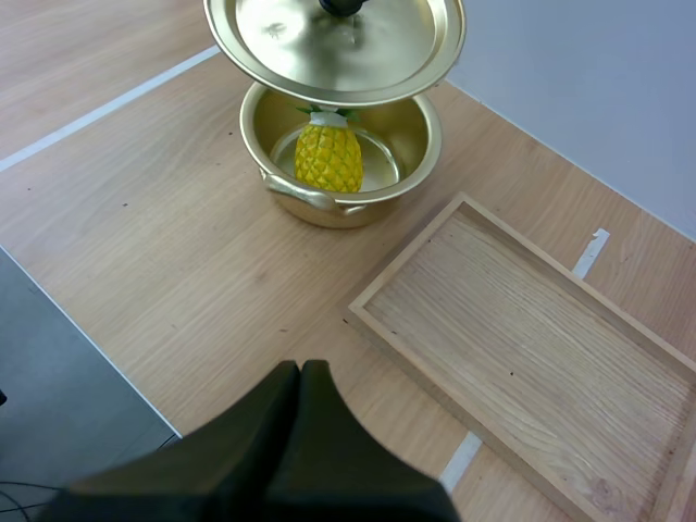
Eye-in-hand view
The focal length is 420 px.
**Which is closer to the camera if you compare the spot at pixel (477, 85) and the spot at pixel (137, 322)? Reply in plain English.**
The spot at pixel (137, 322) is nearer the lens.

**does the spot at pixel (567, 427) sit further than 20 centimetres away from the lens**
yes

**Identify the one closer to the camera: the spot at pixel (452, 269) or the spot at pixel (501, 136). Reply in plain English.**
Should be the spot at pixel (452, 269).

**Tell me the distance between the camera and the spot at pixel (28, 52). Roughly is fine. Reply in plain English.**
43 centimetres or so.

**What is the direct line distance between the spot at pixel (20, 239) and the spot at pixel (137, 322)? Roughly is fine. Reply in plain English.**
12 centimetres or so.

**I'd like the distance from the camera to the spot at pixel (20, 239). Roughly is fine. Reply in plain English.**
That's 34 centimetres.

